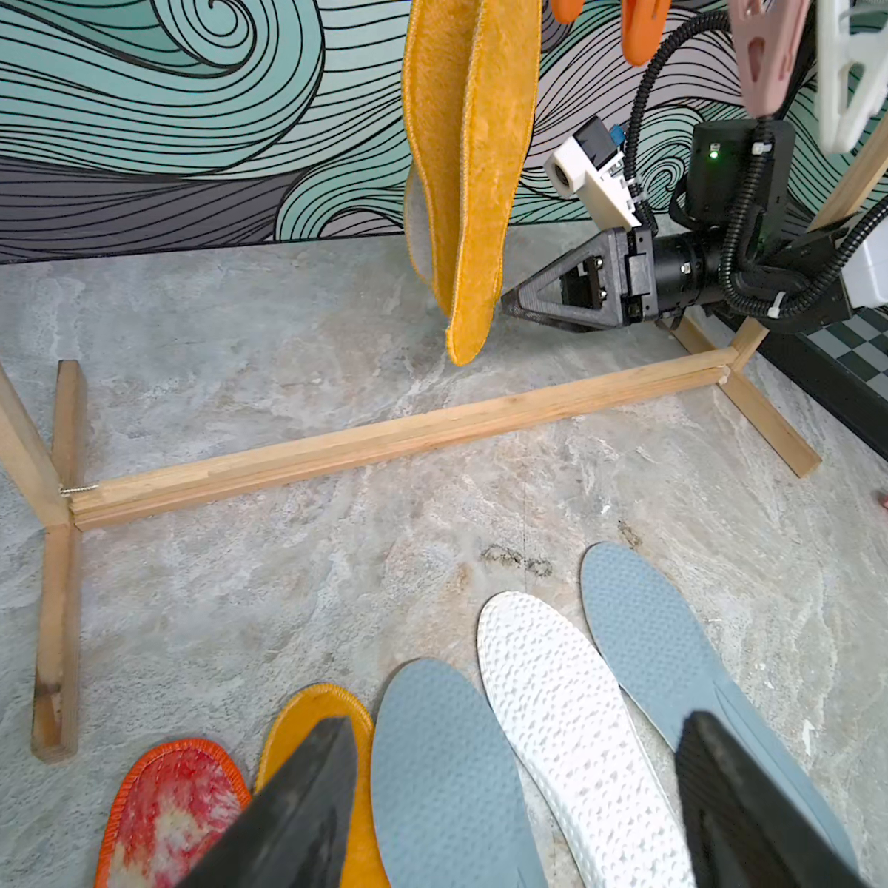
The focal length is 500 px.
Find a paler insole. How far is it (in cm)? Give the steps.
Location: (554, 695)
Edges: (529, 770), (632, 724)
Size in pixels = sqrt((632 - 529)^2 + (770 - 724)^2) = 113 px
Actual size: about 7.3 cm
Distance = focal length * actual size / size in pixels = 500 * 7.3 / 113 = 32.3 cm
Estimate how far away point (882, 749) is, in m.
0.350
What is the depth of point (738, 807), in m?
0.069
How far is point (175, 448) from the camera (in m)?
0.379
